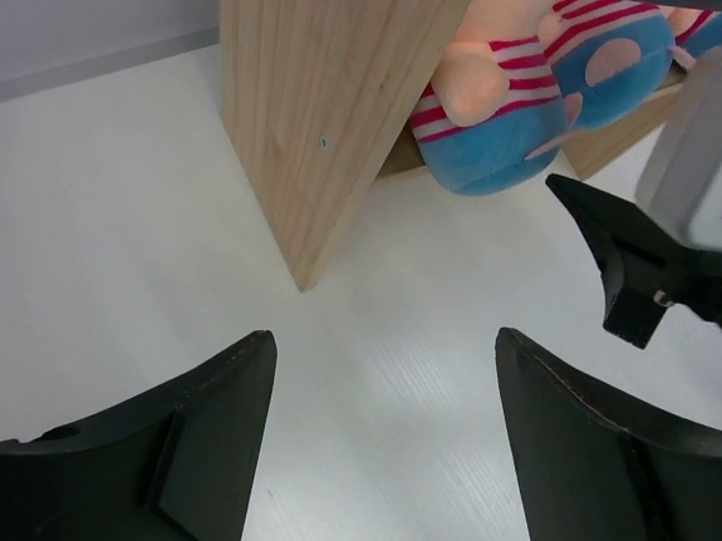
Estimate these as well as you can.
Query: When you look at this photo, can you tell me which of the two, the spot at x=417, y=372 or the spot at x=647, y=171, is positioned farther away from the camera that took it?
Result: The spot at x=417, y=372
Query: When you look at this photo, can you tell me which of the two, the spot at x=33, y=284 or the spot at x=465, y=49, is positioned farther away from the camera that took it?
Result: The spot at x=33, y=284
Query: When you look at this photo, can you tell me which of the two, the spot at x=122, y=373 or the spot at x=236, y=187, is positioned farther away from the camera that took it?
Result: The spot at x=236, y=187
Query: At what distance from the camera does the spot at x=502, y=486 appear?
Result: 0.457 m
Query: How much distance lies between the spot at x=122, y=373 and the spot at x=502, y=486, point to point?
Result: 0.358 m
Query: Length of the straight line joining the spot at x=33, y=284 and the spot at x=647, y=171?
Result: 0.458 m
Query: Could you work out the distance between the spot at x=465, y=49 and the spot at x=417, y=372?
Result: 0.327 m
